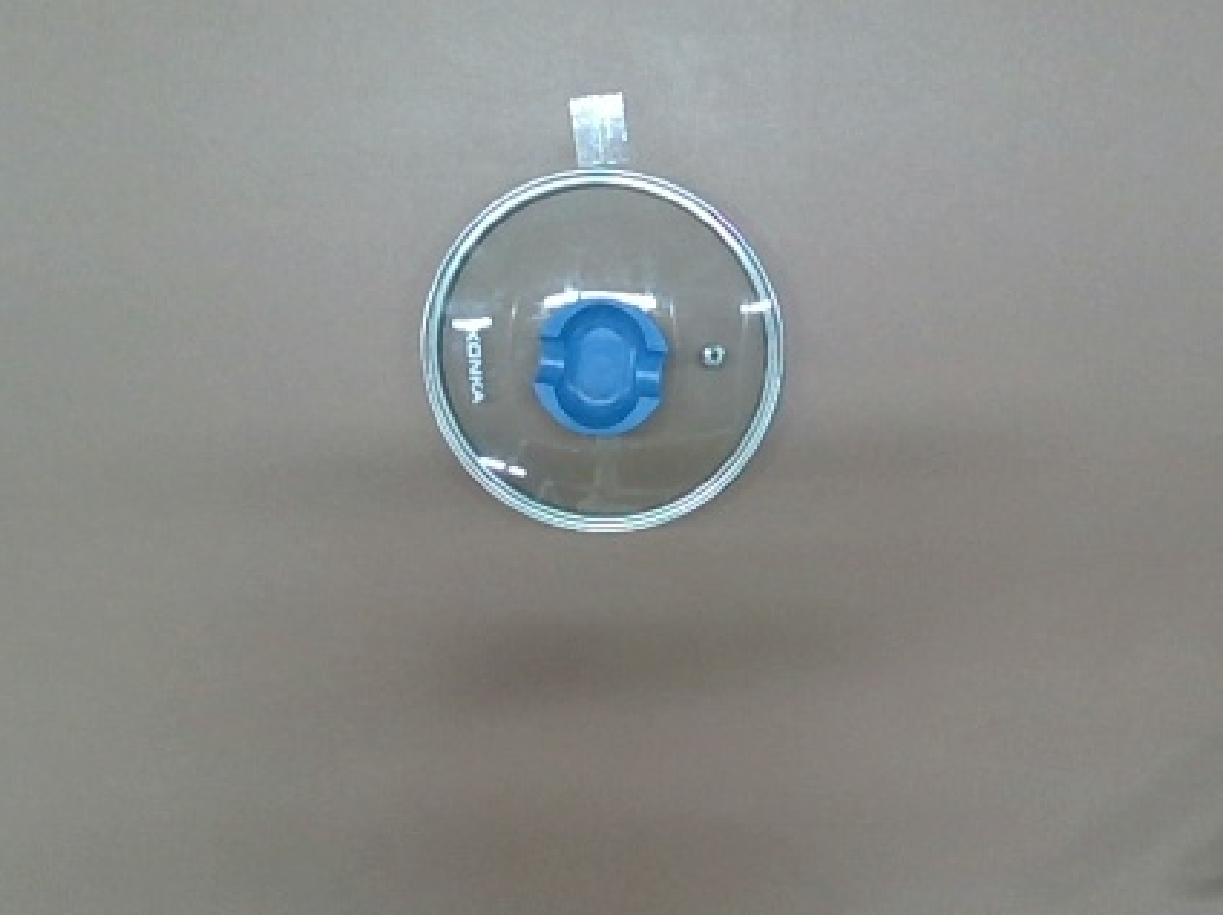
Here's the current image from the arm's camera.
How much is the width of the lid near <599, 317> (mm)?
169 mm
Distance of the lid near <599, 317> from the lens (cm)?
48.4 cm
